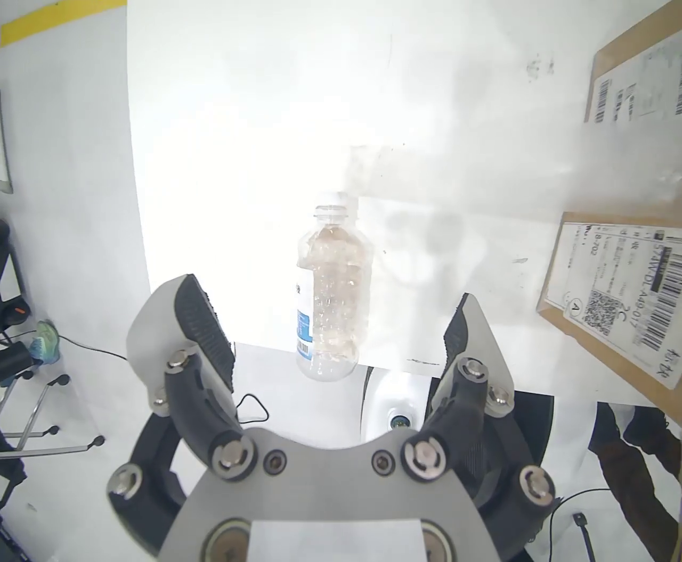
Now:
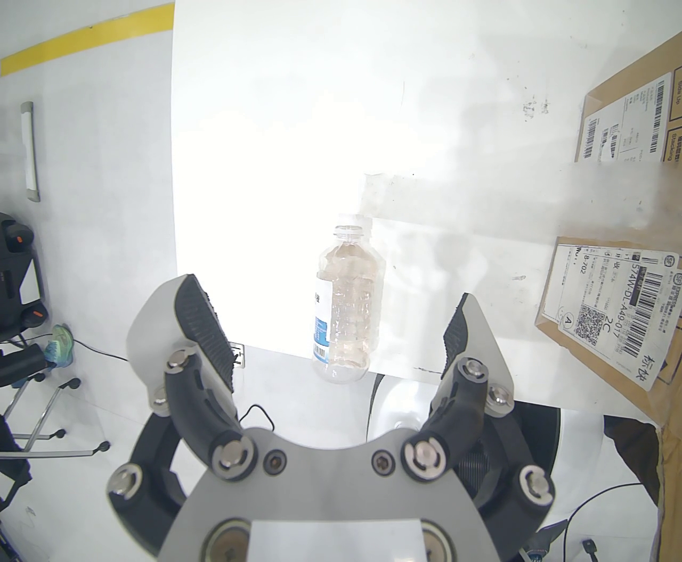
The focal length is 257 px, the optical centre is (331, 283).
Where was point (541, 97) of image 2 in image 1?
[546, 55]
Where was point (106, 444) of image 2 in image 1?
[101, 438]
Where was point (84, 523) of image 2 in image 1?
[85, 517]
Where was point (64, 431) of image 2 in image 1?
[57, 427]
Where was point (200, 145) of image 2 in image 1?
[161, 118]
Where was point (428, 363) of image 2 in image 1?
[420, 353]
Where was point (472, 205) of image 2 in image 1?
[470, 179]
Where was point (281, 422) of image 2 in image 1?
[275, 410]
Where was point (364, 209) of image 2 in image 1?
[349, 187]
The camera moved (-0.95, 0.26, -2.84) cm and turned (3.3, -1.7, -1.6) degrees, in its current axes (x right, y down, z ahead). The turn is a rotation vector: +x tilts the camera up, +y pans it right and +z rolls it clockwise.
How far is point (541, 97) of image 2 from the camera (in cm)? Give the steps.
Match in image 1: (546, 55)
Lens distortion: too large to triangulate
Depth: about 22.3 cm
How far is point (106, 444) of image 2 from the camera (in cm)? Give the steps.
Match in image 1: (101, 438)
Lens distortion: too large to triangulate
Depth: about 146.8 cm
